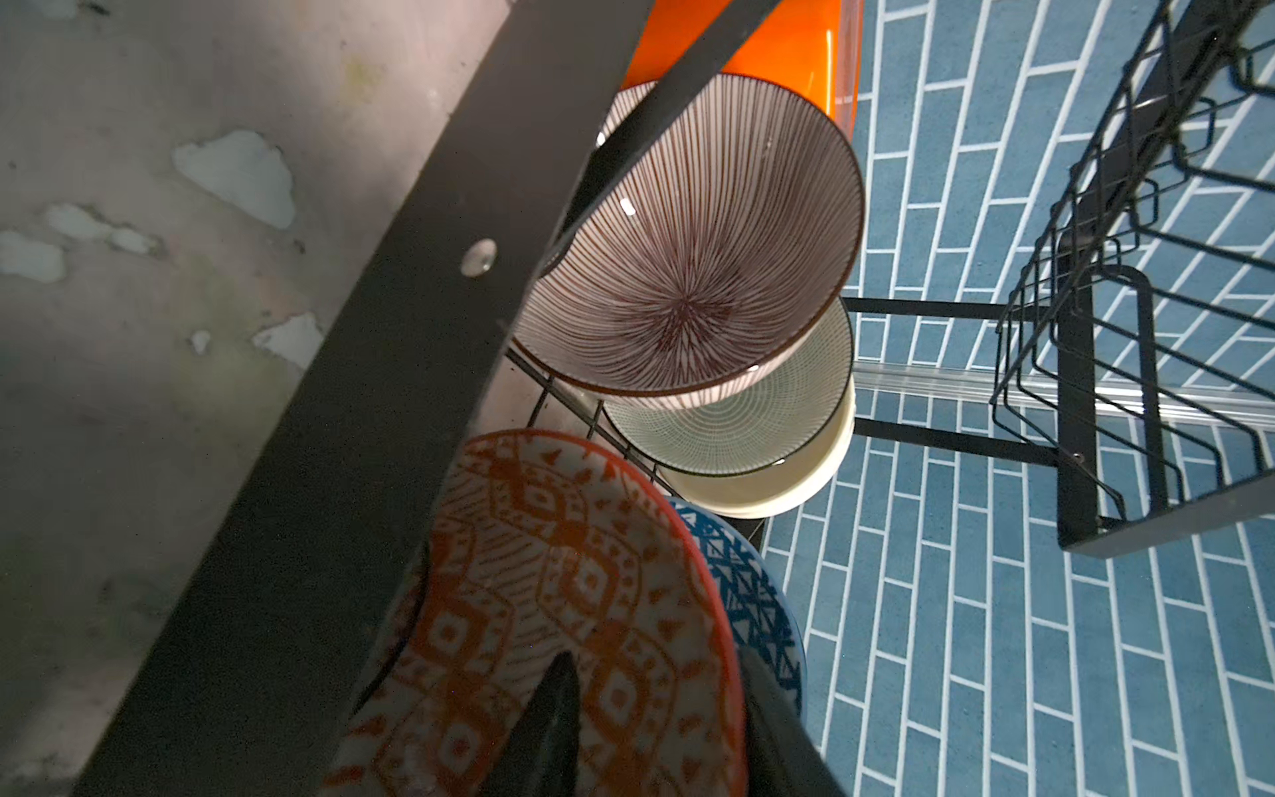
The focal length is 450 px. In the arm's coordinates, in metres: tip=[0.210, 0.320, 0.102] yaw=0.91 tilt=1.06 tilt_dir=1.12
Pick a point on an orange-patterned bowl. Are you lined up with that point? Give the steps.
Orange-patterned bowl: pixel (621, 576)
Where the gripper would land if lowered straight down: (643, 674)
Gap right in the image: about 0.013 m (as if seen from straight overhead; perspective puts the point's pixel left of the landing spot)
Gap up in the image: about 0.011 m
Image right, in the arm's axes = (cos(yaw), sin(yaw)) = (cos(0.91), sin(0.91)) = (0.614, 0.790)
Image up, in the arm's axes = (-sin(yaw), cos(yaw)) = (-0.790, 0.614)
Move = gap right * image right + gap up * image up = 0.013 * (0.614, 0.790) + 0.011 * (-0.790, 0.614) = (-0.001, 0.017) m
Target = tip + move = (0.210, 0.320) + (-0.001, 0.017) = (0.209, 0.337) m
Length of the move = sqrt((-0.001)^2 + 0.017^2) = 0.017 m
Lined up (within 0.02 m)? 0.017 < 0.02, so yes
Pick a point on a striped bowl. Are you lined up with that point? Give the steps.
Striped bowl: pixel (701, 272)
Where the gripper would land if lowered straight down: (643, 674)
Gap right in the image: about 0.109 m
Gap up in the image: about 0.077 m
Image right, in the arm's axes = (cos(yaw), sin(yaw)) = (cos(0.91), sin(0.91)) = (0.614, 0.790)
Image up, in the arm's axes = (-sin(yaw), cos(yaw)) = (-0.790, 0.614)
Move = gap right * image right + gap up * image up = 0.109 * (0.614, 0.790) + 0.077 * (-0.790, 0.614) = (0.006, 0.133) m
Target = tip + move = (0.210, 0.320) + (0.006, 0.133) = (0.216, 0.453) m
Length of the move = sqrt(0.006^2 + 0.133^2) = 0.133 m
Lined up (within 0.02 m)? 0.133 >= 0.02, so no
